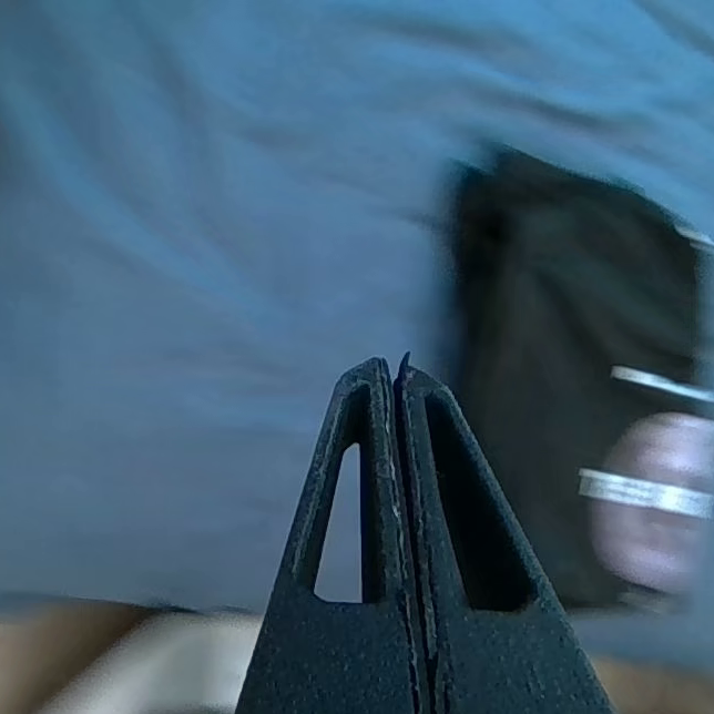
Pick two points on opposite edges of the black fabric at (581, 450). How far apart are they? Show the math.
Actual size ≈ 30.7 cm
Endpoints: (575, 174), (585, 606)
Size in pixels = sqrt((585 - 575)^2 + (606 - 174)^2) = 432 px
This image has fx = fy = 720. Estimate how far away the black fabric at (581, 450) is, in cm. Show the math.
Distance from the camera = focal length * actual size / size in pixels = 720 * 30.7 / 432 = 51.2 cm
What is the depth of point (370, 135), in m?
0.458
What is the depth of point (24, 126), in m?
0.367
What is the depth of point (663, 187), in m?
0.598
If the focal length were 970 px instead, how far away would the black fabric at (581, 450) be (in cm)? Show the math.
Distance from the camera = focal length * actual size / size in pixels = 970 * 30.7 / 432 = 68.9 cm
